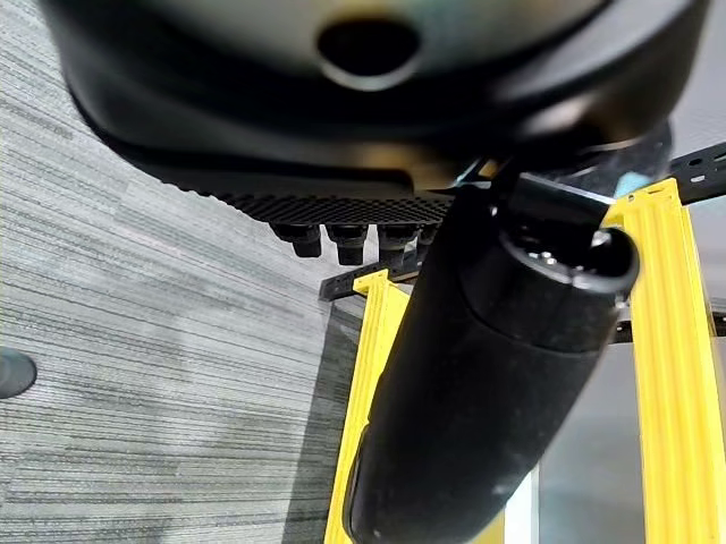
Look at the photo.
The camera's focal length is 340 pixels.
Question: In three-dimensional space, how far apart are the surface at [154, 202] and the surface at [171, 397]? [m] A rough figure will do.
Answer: About 0.32 metres

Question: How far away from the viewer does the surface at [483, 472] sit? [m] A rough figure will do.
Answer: About 0.08 metres

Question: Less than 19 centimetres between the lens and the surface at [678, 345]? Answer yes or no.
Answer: No

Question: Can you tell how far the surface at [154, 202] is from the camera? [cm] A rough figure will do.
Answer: About 57 centimetres

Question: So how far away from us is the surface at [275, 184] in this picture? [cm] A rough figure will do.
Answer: About 6 centimetres

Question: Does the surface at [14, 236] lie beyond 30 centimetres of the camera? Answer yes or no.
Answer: Yes

